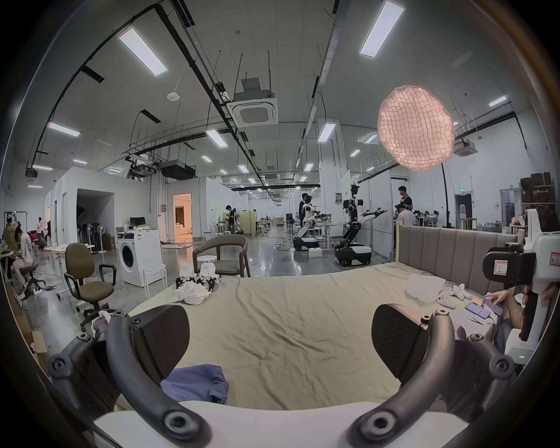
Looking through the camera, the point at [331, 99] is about 182.6 inches away.
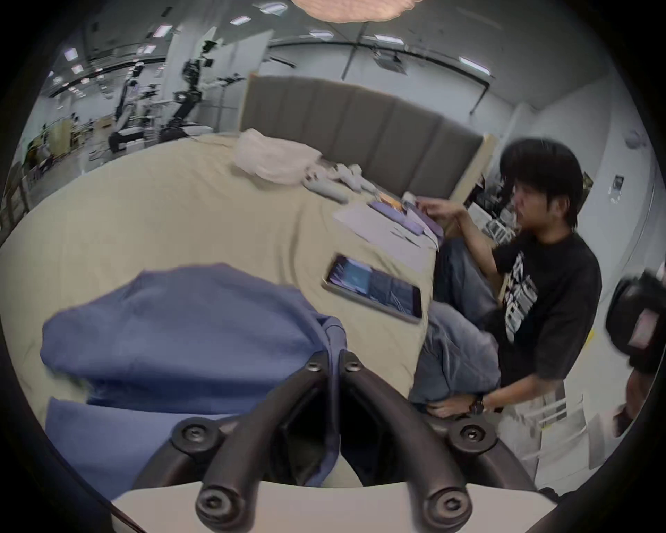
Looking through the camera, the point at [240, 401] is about 4.6 inches away.
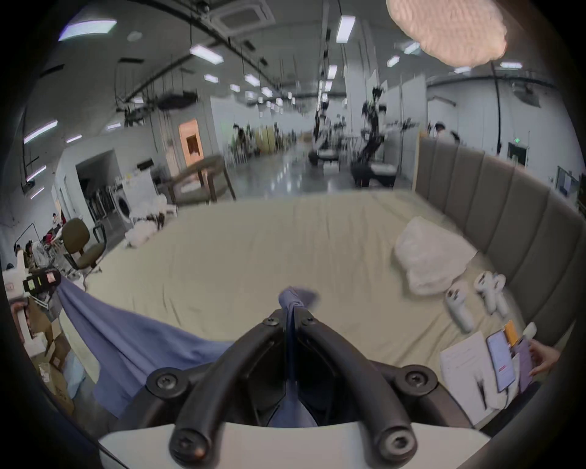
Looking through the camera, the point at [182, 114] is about 203.1 inches away.
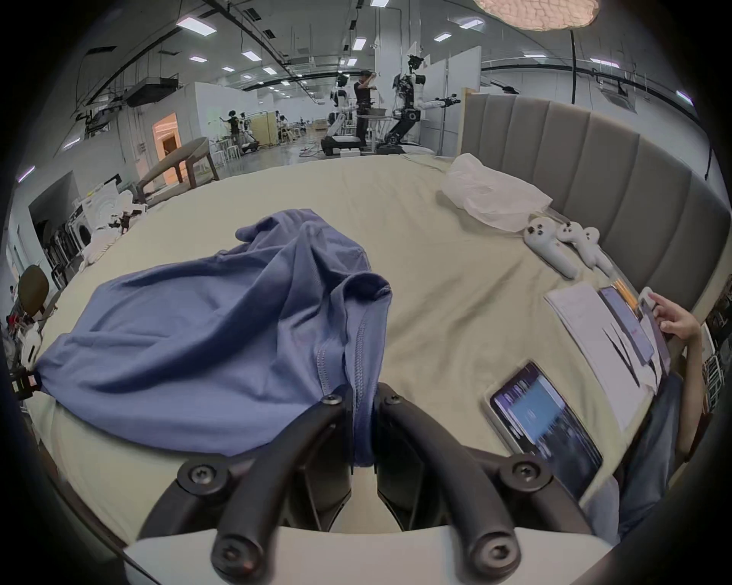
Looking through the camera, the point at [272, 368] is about 5.9 inches away.
